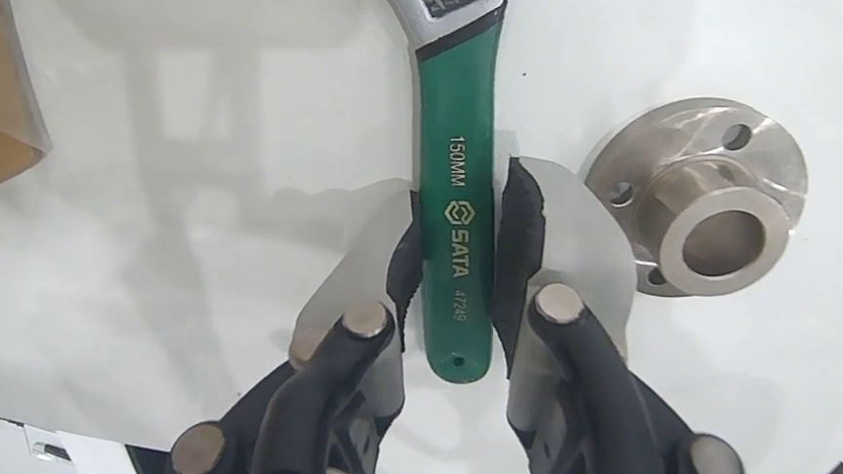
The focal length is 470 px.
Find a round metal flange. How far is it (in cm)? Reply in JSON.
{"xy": [702, 190], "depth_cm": 10.3}
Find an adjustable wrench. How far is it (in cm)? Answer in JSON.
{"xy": [452, 91], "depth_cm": 10.8}
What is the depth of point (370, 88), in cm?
11.7
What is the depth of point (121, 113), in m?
0.12
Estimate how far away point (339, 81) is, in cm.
11.7
